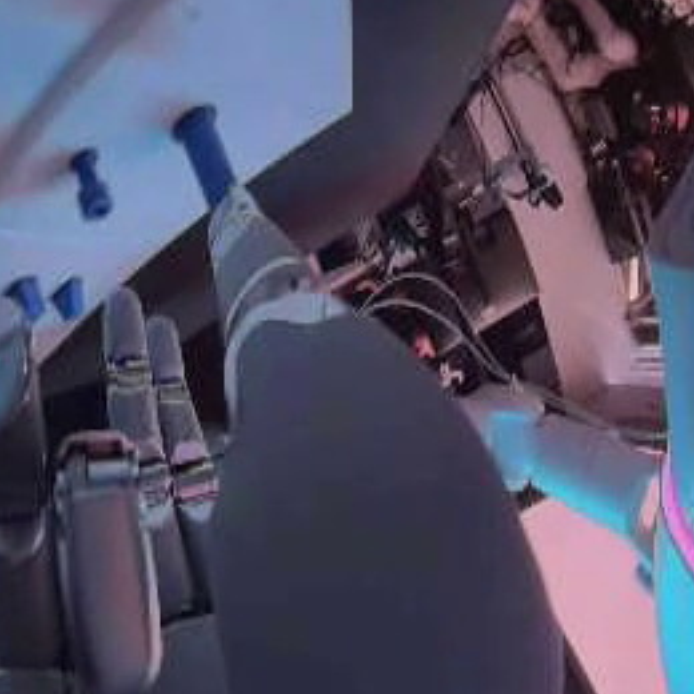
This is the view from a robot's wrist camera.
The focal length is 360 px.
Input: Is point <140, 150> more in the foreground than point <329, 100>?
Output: yes
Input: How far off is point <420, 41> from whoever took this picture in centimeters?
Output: 20.8
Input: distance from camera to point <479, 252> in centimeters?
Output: 147.3
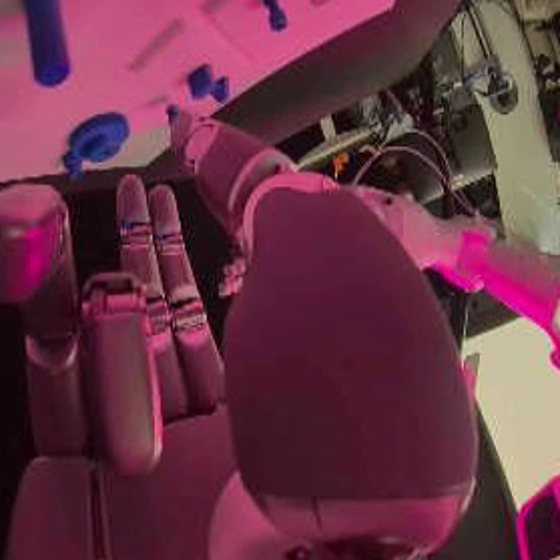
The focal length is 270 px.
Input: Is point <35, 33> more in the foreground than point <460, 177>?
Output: yes
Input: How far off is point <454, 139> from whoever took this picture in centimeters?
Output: 126.6
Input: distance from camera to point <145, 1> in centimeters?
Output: 10.7
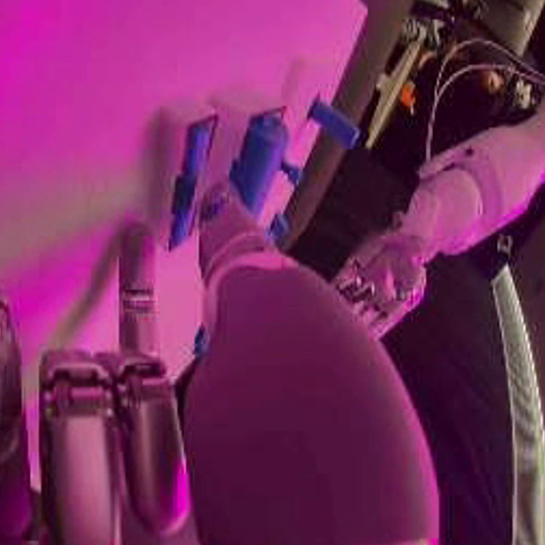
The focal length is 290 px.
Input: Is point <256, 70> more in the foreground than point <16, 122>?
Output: no
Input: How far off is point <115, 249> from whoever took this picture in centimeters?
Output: 11.7
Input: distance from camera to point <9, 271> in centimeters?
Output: 6.7
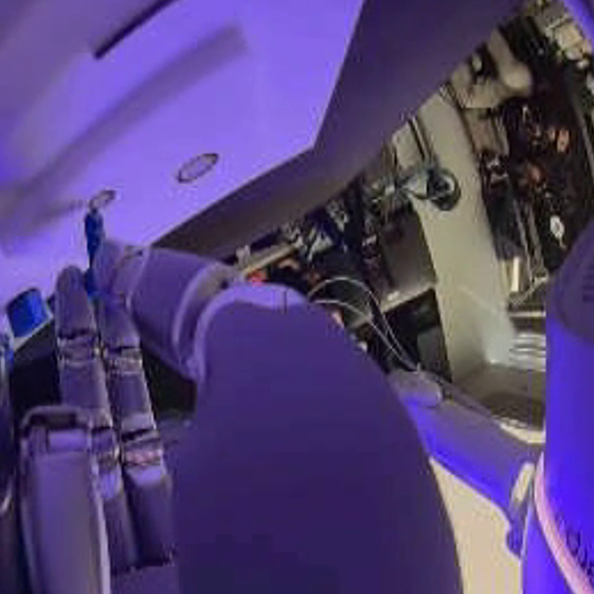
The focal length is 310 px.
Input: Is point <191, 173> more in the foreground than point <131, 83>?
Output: no
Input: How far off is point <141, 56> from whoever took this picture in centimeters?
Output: 7.0
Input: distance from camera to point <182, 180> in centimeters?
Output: 15.3
